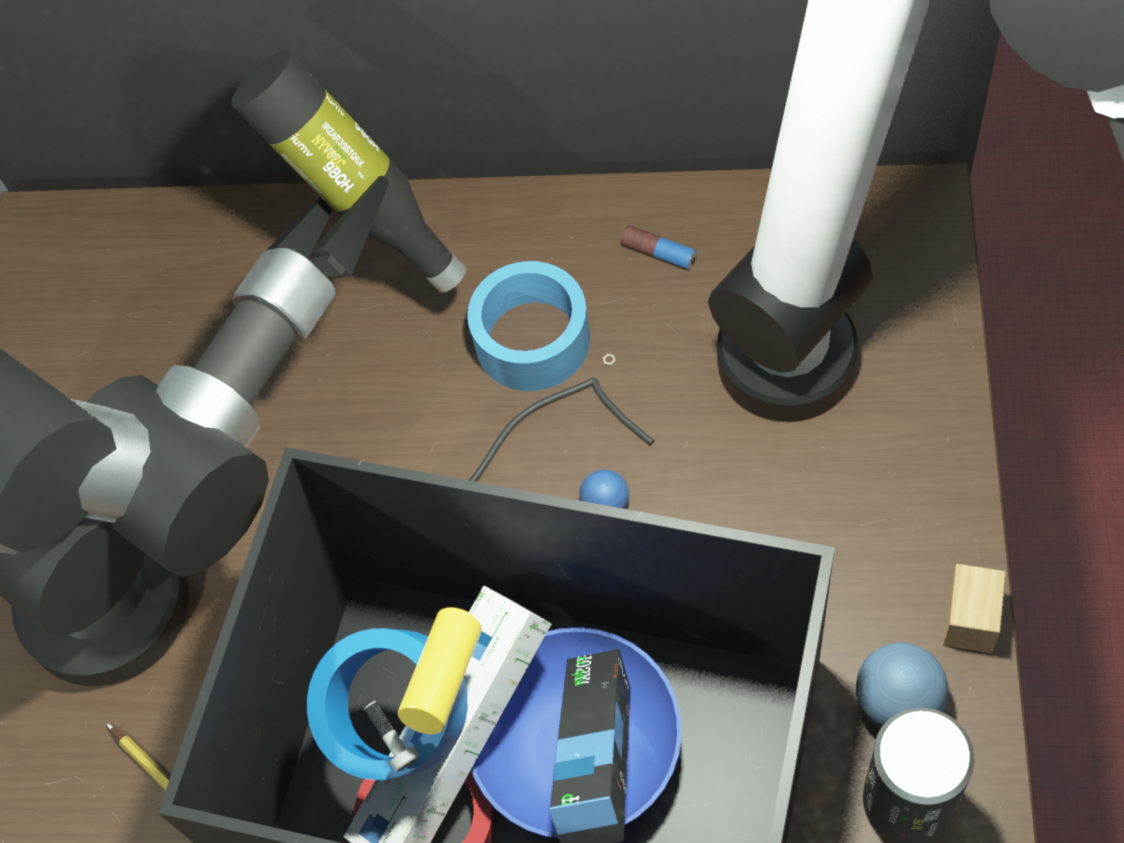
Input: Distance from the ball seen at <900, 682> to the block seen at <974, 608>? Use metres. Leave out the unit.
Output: 0.09
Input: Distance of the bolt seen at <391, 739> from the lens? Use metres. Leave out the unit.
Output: 1.12
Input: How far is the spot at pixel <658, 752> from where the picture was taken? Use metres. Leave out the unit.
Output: 1.23
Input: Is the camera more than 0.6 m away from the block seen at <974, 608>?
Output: yes
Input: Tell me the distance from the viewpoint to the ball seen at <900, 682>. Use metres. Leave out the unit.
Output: 1.20
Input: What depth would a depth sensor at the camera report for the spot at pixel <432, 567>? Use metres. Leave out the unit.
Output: 1.28
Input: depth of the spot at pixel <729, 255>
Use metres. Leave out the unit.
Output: 1.46
